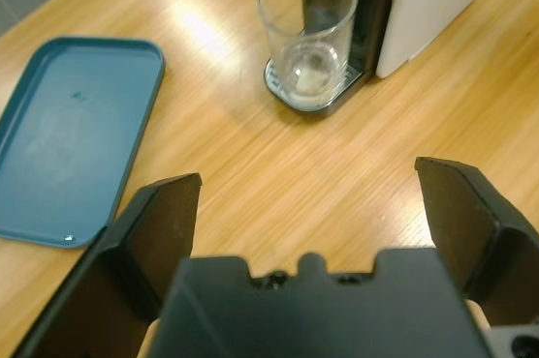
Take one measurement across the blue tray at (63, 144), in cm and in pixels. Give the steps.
Actual span ≈ 23.9 cm
Opposite edges: (29, 241), (100, 39)
Span in the image = √((100 − 29)² + (241 − 39)²) = 214 px
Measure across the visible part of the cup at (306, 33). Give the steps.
Actual span ≈ 6.5 cm
Opposite edges: (265, 27), (350, 41)
Span in the image = √((350 − 265)² + (41 − 27)²) = 86 px
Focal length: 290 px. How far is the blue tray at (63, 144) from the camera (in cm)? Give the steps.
Depth = focal length × actual span / span in the image = 290 × 23.9 / 214 = 32.4 cm
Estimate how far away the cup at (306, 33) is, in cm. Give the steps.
Depth = focal length × actual span / span in the image = 290 × 6.5 / 86 = 21.9 cm
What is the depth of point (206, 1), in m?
0.357
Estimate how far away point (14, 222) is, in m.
0.282
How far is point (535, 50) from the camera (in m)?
0.310
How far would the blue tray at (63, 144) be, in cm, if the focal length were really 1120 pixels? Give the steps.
Depth = focal length × actual span / span in the image = 1120 × 23.9 / 214 = 125.1 cm
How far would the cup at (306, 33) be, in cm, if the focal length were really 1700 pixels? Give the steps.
Depth = focal length × actual span / span in the image = 1700 × 6.5 / 86 = 128.5 cm
